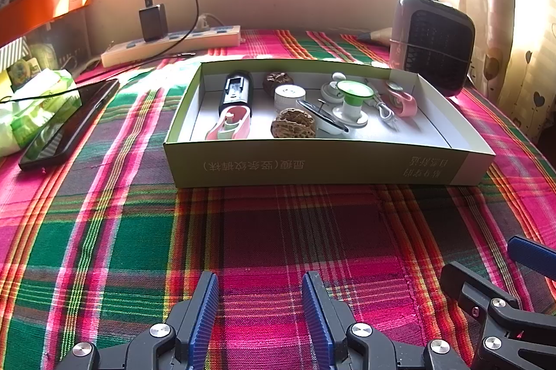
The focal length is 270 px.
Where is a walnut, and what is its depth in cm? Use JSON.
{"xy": [292, 123], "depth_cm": 17.0}
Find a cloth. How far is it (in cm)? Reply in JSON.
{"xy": [89, 248], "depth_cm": 14.0}
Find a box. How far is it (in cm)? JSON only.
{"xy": [432, 154], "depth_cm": 14.6}
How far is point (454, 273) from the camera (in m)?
0.109
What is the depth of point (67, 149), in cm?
19.4
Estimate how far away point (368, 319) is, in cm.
11.4
